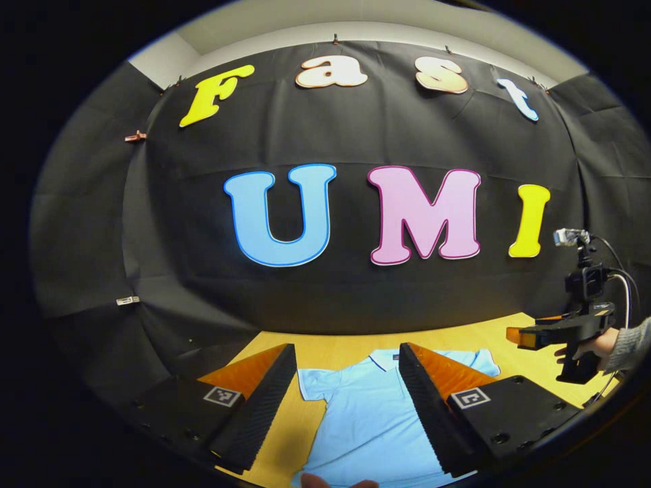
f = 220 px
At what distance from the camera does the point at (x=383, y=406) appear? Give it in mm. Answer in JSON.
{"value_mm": 349}
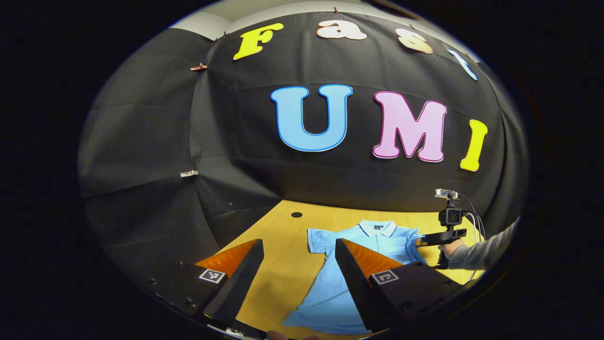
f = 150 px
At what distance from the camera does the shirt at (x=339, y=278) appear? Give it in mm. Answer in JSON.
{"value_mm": 315}
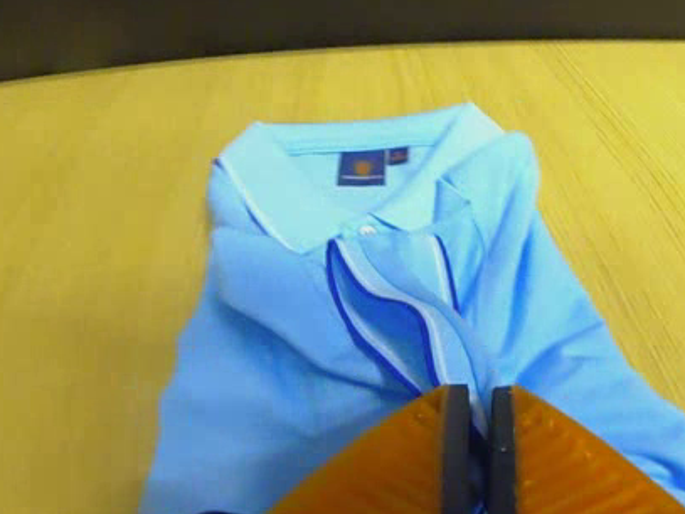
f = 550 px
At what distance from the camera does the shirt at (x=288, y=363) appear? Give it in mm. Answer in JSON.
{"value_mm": 223}
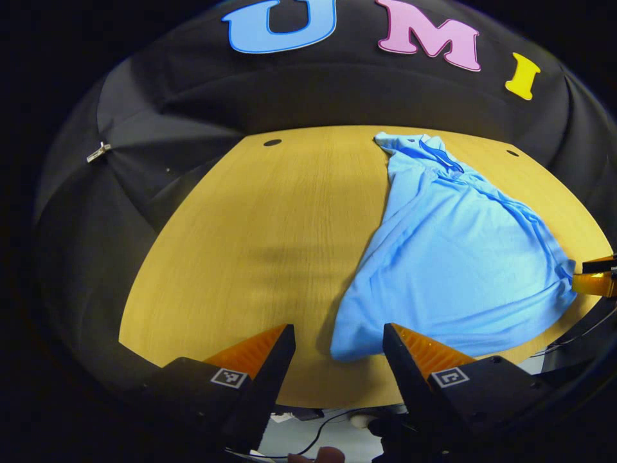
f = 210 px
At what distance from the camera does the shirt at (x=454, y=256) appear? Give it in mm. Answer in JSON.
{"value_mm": 181}
